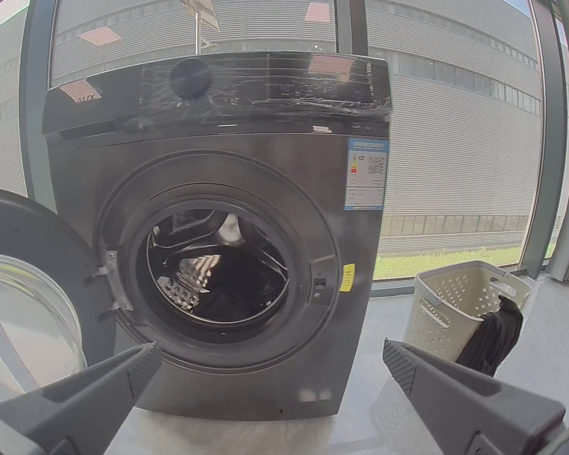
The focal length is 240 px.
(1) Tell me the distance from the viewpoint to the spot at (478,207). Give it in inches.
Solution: 45.0 inches
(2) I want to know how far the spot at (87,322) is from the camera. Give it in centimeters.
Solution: 31.2 centimeters
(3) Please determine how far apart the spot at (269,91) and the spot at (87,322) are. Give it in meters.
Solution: 0.480 meters
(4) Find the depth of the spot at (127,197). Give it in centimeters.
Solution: 33.7 centimeters
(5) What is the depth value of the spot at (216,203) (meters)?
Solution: 0.352 meters
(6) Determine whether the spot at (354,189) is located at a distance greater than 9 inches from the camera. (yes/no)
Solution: yes
